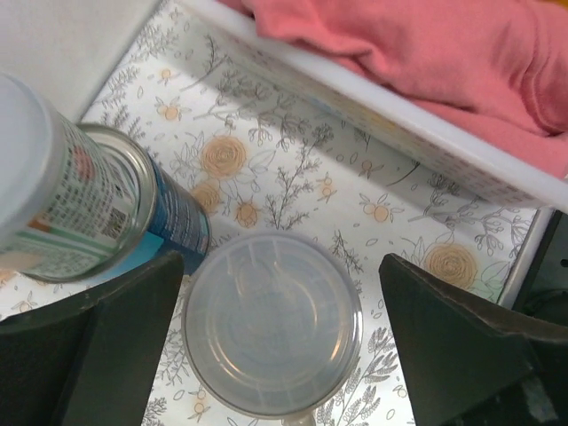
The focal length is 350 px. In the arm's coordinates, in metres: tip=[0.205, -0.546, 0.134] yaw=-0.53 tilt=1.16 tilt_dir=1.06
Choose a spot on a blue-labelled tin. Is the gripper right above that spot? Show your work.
Blue-labelled tin: pixel (172, 219)
Spot straight below the gripper: (277, 260)
Gap right in the image ≈ -0.063 m
Gap up in the image ≈ 0.030 m
Image right, in the arm's axes = (cos(yaw), sin(yaw)) = (cos(-0.53), sin(-0.53)) = (0.863, -0.506)
Image up, in the arm's axes = (-sin(yaw), cos(yaw)) = (0.506, 0.863)
Move = gap right * image right + gap up * image up = -0.063 * (0.863, -0.506) + 0.030 * (0.506, 0.863) = (-0.039, 0.058) m
Goal = tip + move = (0.205, -0.546) + (-0.039, 0.058) = (0.166, -0.488) m
Distance to move = sqrt((-0.039)^2 + 0.058^2) = 0.070 m
Lined up (within 0.02 m)? 0.070 >= 0.02, so no
